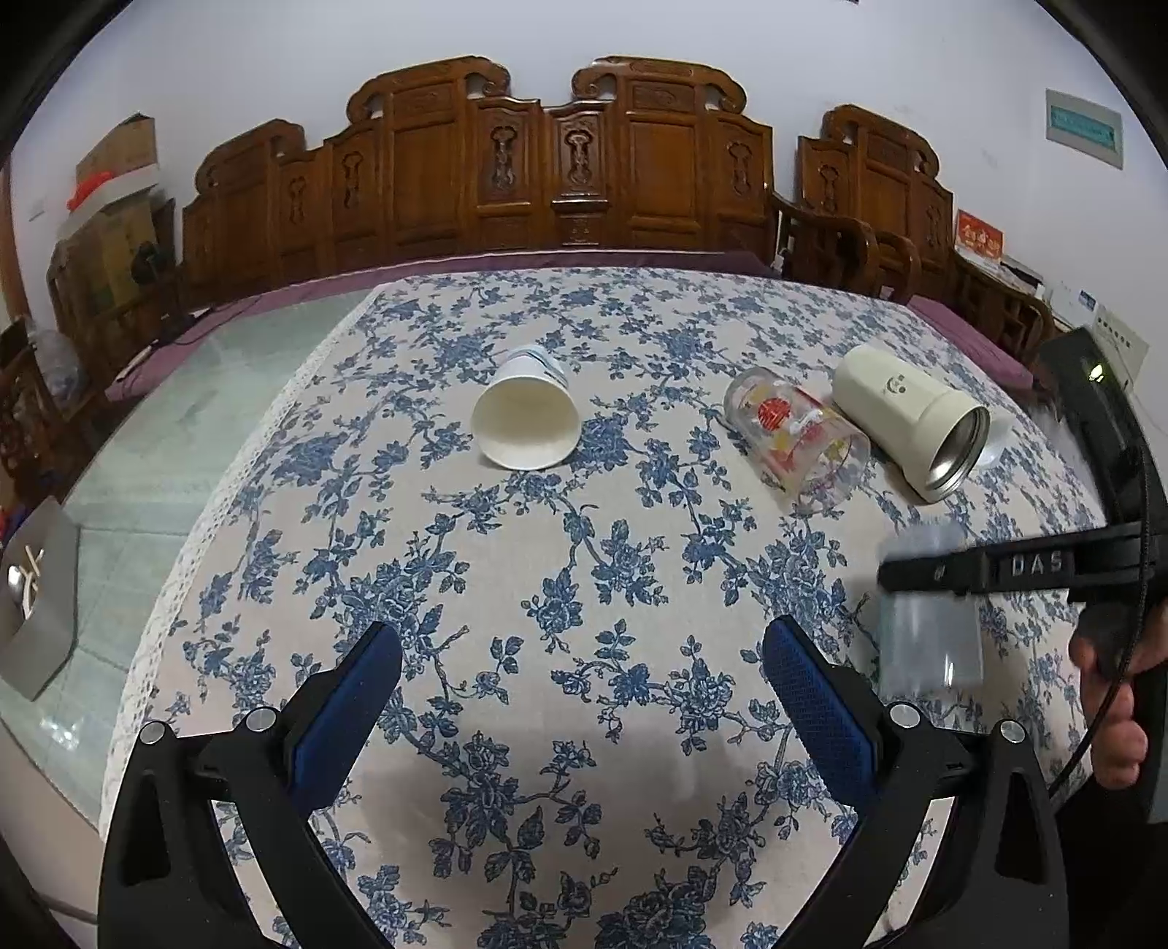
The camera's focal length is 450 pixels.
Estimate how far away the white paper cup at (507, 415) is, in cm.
29.7
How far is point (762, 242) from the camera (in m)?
1.155
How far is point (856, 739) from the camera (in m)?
0.062
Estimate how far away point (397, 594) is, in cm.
23.1
